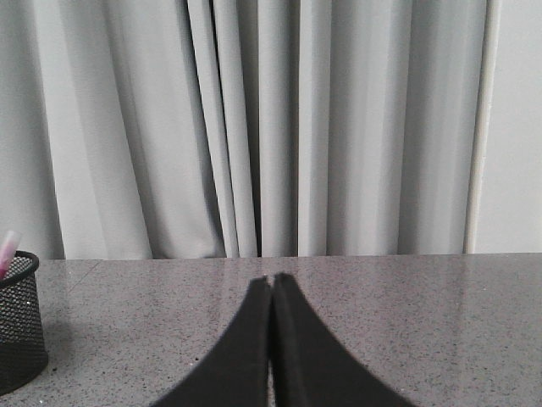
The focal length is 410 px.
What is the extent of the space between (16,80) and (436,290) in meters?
0.641

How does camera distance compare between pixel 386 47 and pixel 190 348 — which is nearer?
pixel 190 348

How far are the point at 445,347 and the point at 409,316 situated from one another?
6.1 cm

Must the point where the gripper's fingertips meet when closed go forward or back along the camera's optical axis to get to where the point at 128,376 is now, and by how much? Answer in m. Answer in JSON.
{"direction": "forward", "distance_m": 0.249}

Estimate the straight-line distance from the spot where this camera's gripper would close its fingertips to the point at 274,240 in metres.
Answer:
0.532

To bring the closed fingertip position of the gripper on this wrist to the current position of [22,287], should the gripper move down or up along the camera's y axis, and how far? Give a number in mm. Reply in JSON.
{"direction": "down", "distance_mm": 45}

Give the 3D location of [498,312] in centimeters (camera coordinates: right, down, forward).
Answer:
(25.0, 13.1, 46.7)

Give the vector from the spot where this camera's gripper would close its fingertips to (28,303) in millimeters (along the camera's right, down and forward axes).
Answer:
(-210, 61, 240)

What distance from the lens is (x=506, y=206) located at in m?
0.630

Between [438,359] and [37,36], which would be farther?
[37,36]

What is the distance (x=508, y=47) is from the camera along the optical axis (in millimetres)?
574

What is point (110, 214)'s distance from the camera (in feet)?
2.025

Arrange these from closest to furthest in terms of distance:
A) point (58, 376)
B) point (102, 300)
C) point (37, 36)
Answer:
point (58, 376) → point (102, 300) → point (37, 36)

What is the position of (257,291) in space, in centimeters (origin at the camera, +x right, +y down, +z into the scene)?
(-0.4, 2.3, 10.1)

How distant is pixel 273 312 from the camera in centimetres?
9.1

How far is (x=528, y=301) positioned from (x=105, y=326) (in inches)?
19.03

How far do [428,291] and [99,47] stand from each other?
1.782ft

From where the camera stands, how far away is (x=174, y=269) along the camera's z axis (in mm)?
599

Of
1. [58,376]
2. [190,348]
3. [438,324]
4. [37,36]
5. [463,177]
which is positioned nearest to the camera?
[58,376]

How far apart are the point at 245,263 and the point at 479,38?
1.510 feet

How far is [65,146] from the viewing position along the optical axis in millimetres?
596

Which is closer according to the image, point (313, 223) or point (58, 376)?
point (58, 376)

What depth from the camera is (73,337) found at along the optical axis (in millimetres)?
427

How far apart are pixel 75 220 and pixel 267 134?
1.033 ft

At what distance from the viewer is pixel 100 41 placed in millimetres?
576

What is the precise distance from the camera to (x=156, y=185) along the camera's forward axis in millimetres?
653

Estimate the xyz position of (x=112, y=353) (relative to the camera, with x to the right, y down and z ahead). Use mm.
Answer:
(-156, 152, 402)
